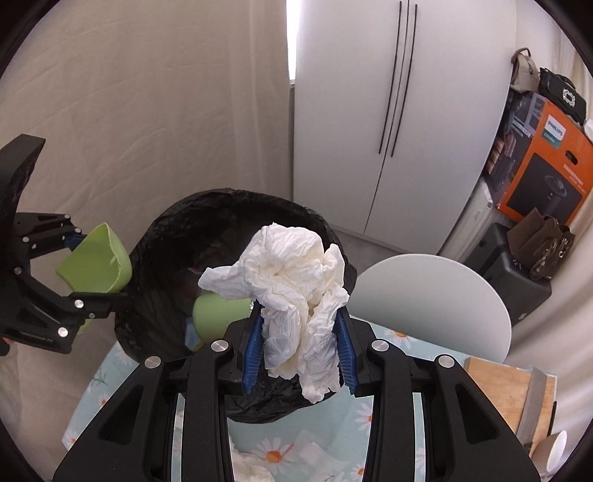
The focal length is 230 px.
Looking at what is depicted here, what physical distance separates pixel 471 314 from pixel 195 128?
0.82 m

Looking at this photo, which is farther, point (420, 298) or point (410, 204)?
point (410, 204)

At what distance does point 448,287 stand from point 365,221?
1026mm

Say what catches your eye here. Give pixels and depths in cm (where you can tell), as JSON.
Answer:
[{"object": "black trash bag", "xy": [177, 244], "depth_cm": 27.9}, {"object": "cleaver blade", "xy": [534, 400]}, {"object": "wooden cutting board", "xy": [500, 385]}, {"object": "pale green cup", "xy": [216, 313], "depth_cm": 23.8}, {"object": "daisy-print bench", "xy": [351, 426], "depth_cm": 24.3}, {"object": "crumpled white tissue wad", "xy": [292, 285], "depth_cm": 10.8}]

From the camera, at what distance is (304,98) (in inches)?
37.79

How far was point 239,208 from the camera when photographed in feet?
0.96

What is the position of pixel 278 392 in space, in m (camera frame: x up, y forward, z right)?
(-0.095, 0.127, -0.011)

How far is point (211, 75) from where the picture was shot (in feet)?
1.63

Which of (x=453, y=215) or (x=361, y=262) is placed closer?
(x=453, y=215)

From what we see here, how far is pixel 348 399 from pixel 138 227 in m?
0.61

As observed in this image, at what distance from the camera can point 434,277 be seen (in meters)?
0.36

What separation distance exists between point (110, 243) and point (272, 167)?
1.02 meters

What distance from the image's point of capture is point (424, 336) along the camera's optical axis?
1.232ft

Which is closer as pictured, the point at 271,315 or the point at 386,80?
the point at 271,315

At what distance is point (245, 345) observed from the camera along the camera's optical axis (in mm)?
78

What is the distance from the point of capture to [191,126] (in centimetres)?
53.7

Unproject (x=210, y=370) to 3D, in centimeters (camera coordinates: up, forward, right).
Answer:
(-4.0, 6.2, -2.7)

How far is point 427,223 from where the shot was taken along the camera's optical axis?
113.3 cm
